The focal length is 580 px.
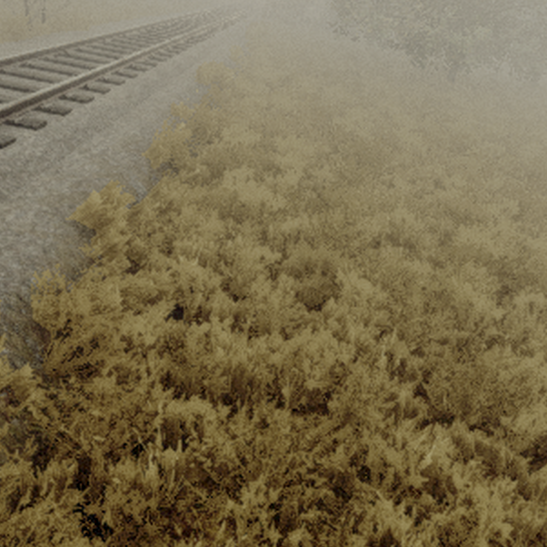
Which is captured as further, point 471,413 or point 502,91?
point 502,91

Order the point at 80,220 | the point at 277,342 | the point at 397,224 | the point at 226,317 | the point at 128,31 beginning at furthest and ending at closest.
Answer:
the point at 128,31
the point at 397,224
the point at 80,220
the point at 226,317
the point at 277,342

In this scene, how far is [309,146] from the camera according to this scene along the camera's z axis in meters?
10.9

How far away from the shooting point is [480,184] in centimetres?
1090

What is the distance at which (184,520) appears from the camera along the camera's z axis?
3.75m

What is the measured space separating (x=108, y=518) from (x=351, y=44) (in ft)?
109

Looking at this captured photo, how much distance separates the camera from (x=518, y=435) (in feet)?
16.9

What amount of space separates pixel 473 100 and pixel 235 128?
13453 millimetres

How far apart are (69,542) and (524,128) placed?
18607 mm

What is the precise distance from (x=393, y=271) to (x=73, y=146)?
4.73 meters

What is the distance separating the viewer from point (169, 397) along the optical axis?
4.18m

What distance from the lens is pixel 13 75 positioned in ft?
34.4

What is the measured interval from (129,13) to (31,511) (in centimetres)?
2499

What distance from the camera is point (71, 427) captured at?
369cm

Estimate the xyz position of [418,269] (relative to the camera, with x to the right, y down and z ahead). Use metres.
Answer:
(1.67, -0.06, 6.69)

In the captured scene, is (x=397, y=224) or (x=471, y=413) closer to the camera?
(x=471, y=413)

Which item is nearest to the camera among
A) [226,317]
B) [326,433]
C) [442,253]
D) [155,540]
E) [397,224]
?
[155,540]

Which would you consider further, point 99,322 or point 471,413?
point 471,413

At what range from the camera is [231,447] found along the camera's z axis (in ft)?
12.6

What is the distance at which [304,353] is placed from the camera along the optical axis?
4771 mm

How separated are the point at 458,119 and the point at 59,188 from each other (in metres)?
13.2

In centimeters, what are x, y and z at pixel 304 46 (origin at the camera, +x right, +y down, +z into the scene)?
(148, -1093, 2730)
